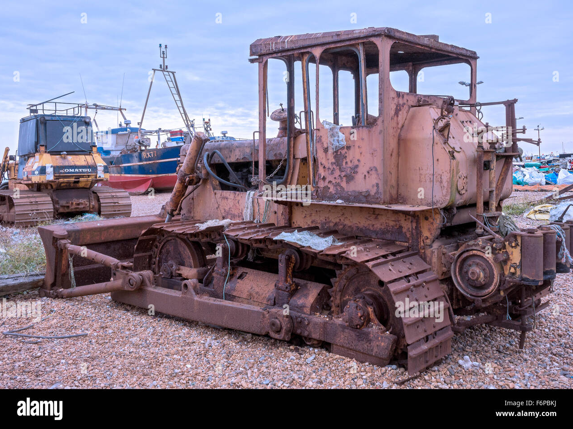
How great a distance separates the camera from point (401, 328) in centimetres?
423

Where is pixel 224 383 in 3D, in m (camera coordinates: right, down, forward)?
(-0.50, 1.35, 4.13)

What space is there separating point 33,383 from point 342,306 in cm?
266

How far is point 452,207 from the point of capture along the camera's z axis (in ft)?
14.7

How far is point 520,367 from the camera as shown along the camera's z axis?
4.30m

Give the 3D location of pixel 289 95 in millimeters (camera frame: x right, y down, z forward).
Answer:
(27, -1209, 5227)

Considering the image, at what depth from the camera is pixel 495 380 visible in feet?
13.3

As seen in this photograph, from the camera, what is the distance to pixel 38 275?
22.3 feet

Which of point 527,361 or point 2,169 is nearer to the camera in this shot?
point 527,361

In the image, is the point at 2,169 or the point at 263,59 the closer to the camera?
the point at 263,59

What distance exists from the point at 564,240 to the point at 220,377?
311 centimetres

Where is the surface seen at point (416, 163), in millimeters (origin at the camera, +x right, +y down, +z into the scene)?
(1120, -438, 4433)

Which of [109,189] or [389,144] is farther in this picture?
[109,189]

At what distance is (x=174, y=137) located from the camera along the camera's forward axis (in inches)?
1083

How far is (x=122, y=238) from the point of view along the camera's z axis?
7.14 metres

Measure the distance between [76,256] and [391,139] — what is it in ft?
14.6

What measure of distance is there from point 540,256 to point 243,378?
8.24 feet

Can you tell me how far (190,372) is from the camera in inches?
171

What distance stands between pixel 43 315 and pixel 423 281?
14.4ft

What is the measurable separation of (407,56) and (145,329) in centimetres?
402

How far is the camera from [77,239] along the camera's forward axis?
22.2 ft
